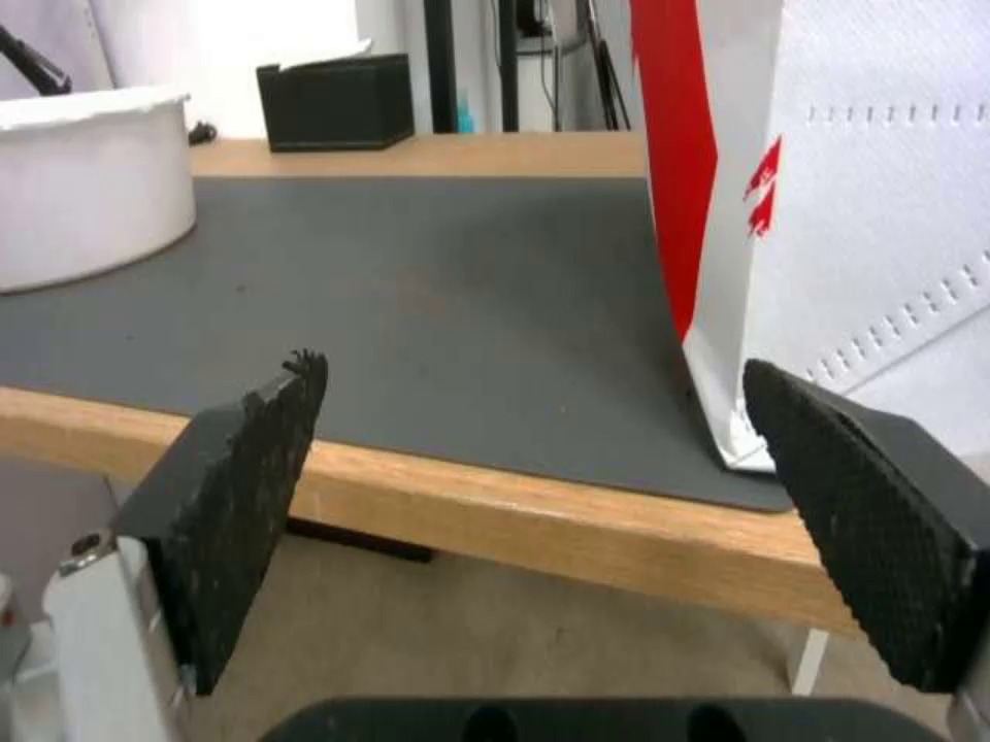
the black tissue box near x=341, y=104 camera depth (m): 0.754
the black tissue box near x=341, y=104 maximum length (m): 0.231
